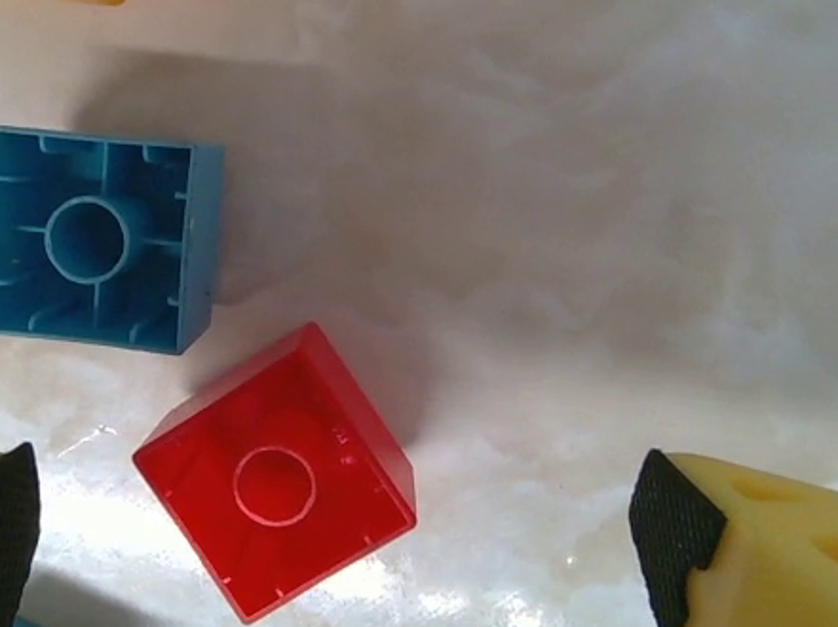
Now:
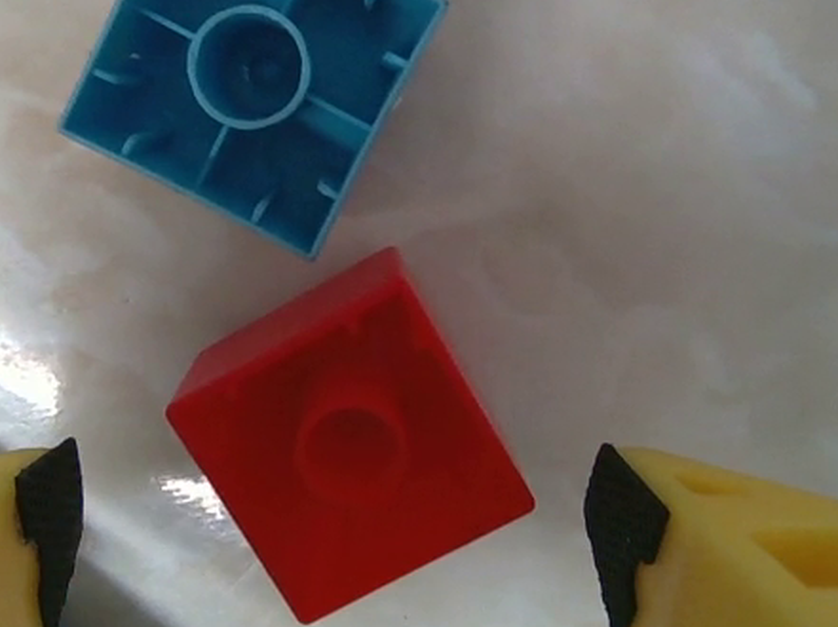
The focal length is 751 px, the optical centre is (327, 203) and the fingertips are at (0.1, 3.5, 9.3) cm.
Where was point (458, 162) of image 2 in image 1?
[296, 233]
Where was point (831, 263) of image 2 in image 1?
[611, 195]
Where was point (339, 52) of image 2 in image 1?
[163, 197]
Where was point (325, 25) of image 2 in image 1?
[155, 179]
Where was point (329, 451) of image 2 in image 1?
[258, 487]
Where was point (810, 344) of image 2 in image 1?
[625, 263]
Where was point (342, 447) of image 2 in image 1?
[266, 481]
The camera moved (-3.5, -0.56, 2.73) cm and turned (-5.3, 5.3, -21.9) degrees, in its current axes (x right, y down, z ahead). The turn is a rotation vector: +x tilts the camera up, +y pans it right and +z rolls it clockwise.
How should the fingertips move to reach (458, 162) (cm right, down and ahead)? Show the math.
In image 1: (296, 233)
Lens distortion: small
Corrected for the turn = (296, 233) rotated by (5.3, -5.3, 21.9) degrees = (232, 138)
Disparity in x = 232 - 458 = -226 px
Pixels from centre = 232 - 327 = -95 px
Depth = (focal length · move right - pixels from centre · move ahead) / disparity = (751 · (-3.5) - (-95) · 2.73) / (-226) = (-2628.5 - (-259.35)) / (-226) = -2369.15 / (-226) = 10.5 cm
Right of the camera = (x - centre x) · depth / focal length = (458 - 327) · 10.5 / 751 = 1.8 cm
Down from the camera = (y - centre y) · depth / focal length = (162 - 203) · 10.5 / 751 = -0.6 cm
Offset = (right, down, depth) - fingertips = (1.8, -0.6, 10.5) - (0.1, 3.5, 9.3) = (1.7, -4.1, 1.2) cm
Is that point where the fingertips would close? no
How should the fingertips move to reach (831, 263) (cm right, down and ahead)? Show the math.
In image 1: (611, 195)
Lens distortion: small
Corrected for the turn = (611, 195) rotated by (5.3, -5.3, 21.9) degrees = (531, 219)
Disparity in x = 531 - 831 = -300 px
Pixels from centre = 531 - 327 = 204 px
Depth = (focal length · move right - pixels from centre · move ahead) / disparity = (751 · (-3.5) - 204 · 2.73) / (-300) = (-2628.5 - 556.92) / (-300) = -3185.42 / (-300) = 10.6 cm
Right of the camera = (x - centre x) · depth / focal length = (831 - 327) · 10.6 / 751 = 7.1 cm
Down from the camera = (y - centre y) · depth / focal length = (263 - 203) · 10.6 / 751 = 0.8 cm
Offset = (right, down, depth) - fingertips = (7.1, 0.8, 10.6) - (0.1, 3.5, 9.3) = (7.0, -2.7, 1.3) cm
Is that point where the fingertips would close? no
